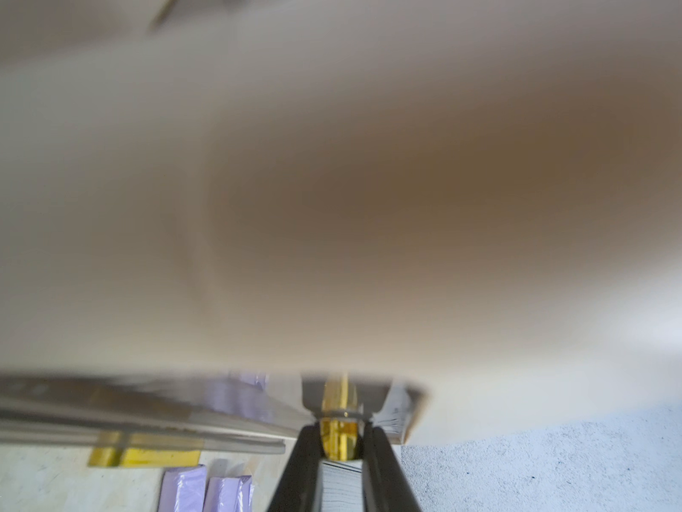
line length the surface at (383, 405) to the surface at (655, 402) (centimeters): 81
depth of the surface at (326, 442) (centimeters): 8
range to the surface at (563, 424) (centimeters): 58
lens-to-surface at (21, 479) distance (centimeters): 16
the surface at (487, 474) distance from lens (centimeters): 56
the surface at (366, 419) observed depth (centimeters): 9
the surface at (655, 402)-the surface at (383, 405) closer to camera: surface at (383, 405)
